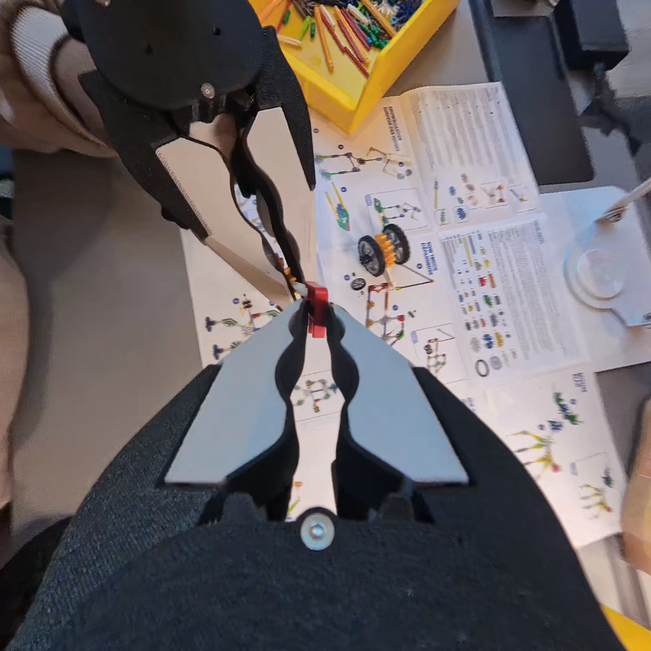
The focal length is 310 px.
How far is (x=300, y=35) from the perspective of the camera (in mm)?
391

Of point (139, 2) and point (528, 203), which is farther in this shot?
point (528, 203)

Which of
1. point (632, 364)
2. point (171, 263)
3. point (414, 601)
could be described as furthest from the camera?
point (632, 364)

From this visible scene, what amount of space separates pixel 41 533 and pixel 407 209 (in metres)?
0.487

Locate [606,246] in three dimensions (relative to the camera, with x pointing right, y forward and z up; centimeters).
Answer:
(34.7, 38.8, 9.7)

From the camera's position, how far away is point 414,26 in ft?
1.026

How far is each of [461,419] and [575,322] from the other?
15.49 inches

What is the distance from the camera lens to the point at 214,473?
0.207 ft

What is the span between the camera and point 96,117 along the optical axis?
0.204 m

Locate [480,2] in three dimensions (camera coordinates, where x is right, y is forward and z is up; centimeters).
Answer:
(21.4, 44.2, 44.7)

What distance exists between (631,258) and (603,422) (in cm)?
20.8

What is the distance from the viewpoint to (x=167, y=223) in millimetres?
336

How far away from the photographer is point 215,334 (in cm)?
32.0

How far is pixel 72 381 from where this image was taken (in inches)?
11.62

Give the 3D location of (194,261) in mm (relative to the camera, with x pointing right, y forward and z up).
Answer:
(-144, 332, 68)

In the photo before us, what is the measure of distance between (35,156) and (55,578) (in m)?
0.455

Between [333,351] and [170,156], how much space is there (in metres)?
0.113

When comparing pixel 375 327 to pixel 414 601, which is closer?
pixel 414 601

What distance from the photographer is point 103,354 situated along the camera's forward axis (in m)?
0.304

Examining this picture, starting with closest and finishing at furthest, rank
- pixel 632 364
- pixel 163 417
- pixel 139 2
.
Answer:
pixel 163 417 → pixel 139 2 → pixel 632 364

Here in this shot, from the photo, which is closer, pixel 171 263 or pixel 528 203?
pixel 171 263

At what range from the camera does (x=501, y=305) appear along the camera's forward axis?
14.34 inches

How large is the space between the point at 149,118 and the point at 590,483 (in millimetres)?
500
